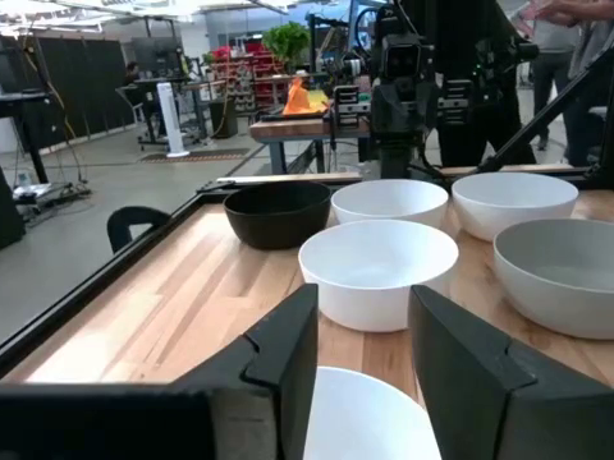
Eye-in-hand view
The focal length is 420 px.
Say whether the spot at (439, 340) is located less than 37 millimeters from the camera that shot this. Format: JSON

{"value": false}

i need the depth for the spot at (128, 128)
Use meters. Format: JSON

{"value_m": 6.190}

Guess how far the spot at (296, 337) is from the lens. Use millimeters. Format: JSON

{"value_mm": 74}

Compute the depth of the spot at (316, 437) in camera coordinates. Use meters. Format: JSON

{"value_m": 0.269}

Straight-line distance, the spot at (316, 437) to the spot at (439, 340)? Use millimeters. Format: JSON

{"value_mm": 220}

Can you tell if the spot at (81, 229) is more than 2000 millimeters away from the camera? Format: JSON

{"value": true}

